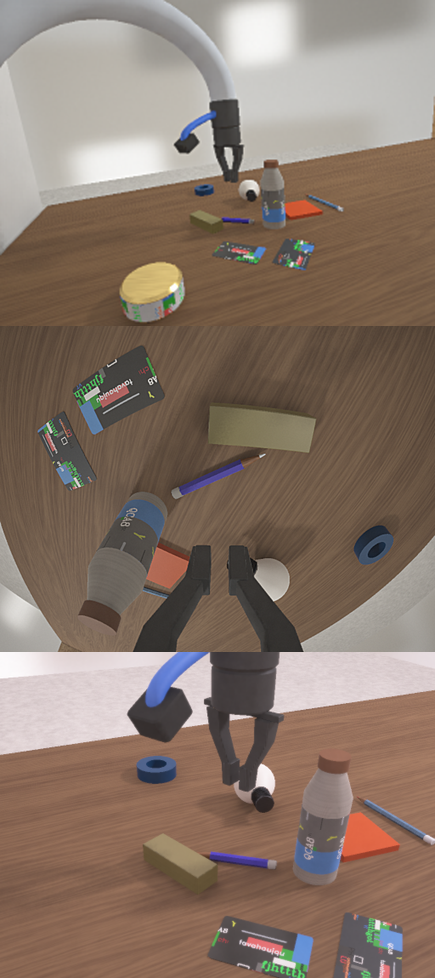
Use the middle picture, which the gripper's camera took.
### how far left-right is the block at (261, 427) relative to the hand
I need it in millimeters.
Just about 31 mm right.

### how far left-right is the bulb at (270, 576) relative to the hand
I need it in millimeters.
Just about 58 mm right.

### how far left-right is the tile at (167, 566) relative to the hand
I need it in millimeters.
Just about 69 mm left.

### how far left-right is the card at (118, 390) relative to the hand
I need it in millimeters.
Just about 92 mm left.

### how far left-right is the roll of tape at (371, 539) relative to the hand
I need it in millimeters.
Just about 201 mm right.

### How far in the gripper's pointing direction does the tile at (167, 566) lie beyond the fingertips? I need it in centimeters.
8.7 cm forward.

